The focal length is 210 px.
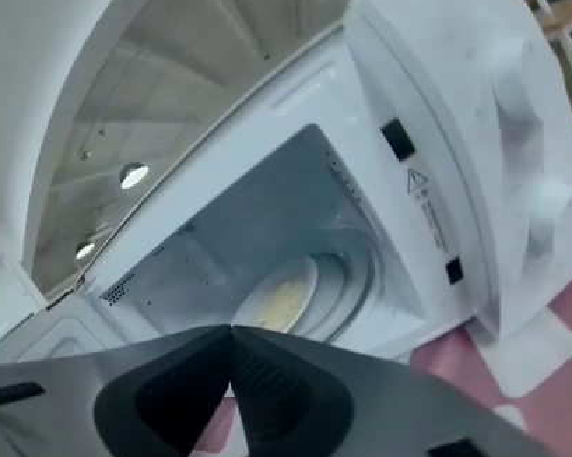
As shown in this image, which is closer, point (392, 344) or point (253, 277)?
point (392, 344)

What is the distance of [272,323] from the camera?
25.6 cm

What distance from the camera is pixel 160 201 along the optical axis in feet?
0.407

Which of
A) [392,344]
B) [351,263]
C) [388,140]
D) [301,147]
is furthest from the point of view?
[301,147]

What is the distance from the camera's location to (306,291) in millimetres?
267

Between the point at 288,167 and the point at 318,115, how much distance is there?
25.9 cm

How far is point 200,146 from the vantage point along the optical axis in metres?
0.109

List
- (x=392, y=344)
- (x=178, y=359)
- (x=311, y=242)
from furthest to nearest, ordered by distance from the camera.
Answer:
(x=311, y=242) > (x=392, y=344) > (x=178, y=359)

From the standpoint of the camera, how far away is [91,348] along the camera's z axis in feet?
0.487

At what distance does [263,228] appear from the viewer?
0.407m

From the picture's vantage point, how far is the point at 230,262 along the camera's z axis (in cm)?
43.6

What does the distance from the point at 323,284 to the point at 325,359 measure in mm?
195

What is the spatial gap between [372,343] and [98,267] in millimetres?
273

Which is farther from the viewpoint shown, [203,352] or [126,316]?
[126,316]

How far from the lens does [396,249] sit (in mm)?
133

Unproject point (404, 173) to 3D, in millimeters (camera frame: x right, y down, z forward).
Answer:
(66, -29, 112)

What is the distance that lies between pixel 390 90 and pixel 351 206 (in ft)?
0.950

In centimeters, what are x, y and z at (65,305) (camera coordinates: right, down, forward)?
(-23.1, 9.1, 14.1)

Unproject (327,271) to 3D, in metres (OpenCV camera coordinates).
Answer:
(0.056, 0.057, 0.284)

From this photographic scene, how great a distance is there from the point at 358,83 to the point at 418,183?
62mm

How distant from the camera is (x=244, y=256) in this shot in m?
0.431

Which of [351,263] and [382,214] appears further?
[351,263]
